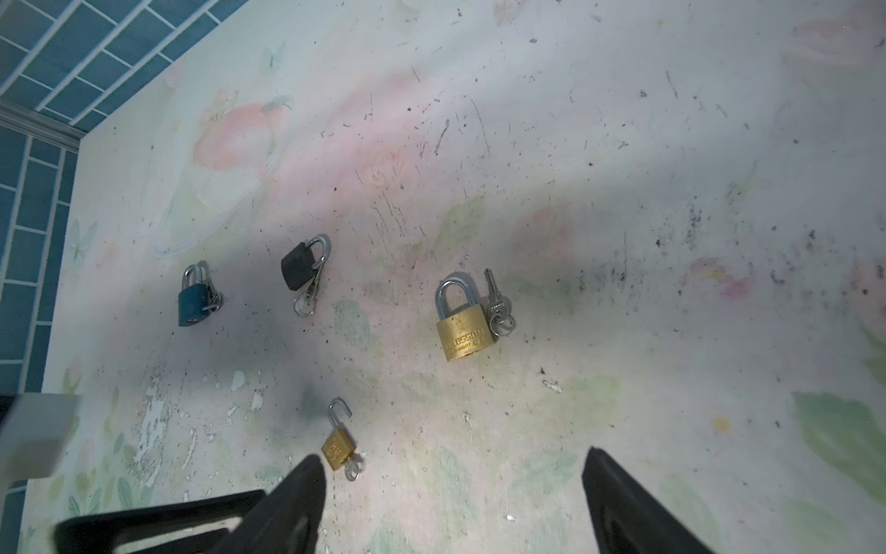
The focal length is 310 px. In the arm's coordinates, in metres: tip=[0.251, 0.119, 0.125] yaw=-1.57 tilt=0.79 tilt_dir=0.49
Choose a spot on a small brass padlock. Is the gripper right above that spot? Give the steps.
Small brass padlock: at (339, 447)
Where the gripper would land: (526, 413)
Gap right in the image ≈ -0.144 m
Gap up in the image ≈ -0.031 m
Image right, in the arm's axes = (cos(yaw), sin(yaw)) = (cos(-1.57), sin(-1.57)) = (0.001, -1.000)
Image up, in the arm's axes = (-sin(yaw), cos(yaw)) = (1.000, 0.001)
Move = gap right · image right + gap up · image up = -0.144 · (0.001, -1.000) + (-0.031) · (1.000, 0.001) = (-0.031, 0.144) m
Target = tip + move = (0.251, 0.119) + (-0.031, 0.144) = (0.220, 0.263) m
Distance to move = √((-0.031)² + 0.144²) = 0.147 m
Lined up (within 0.02 m)? 0.147 ≥ 0.02, so no
